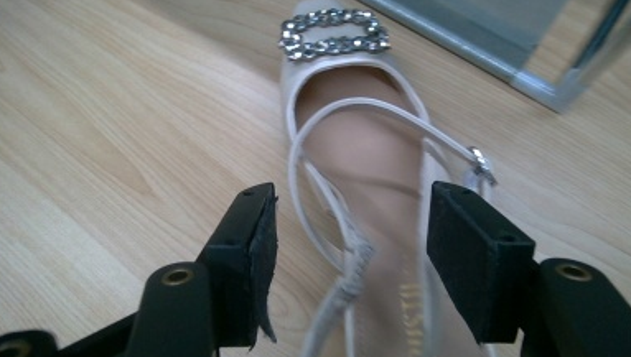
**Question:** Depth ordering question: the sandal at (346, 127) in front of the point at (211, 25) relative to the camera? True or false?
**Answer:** True.

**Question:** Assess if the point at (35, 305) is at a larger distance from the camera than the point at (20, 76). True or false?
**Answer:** False.

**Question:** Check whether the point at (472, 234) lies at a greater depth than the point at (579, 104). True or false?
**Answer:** False.

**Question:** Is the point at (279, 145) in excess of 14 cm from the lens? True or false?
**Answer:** True.

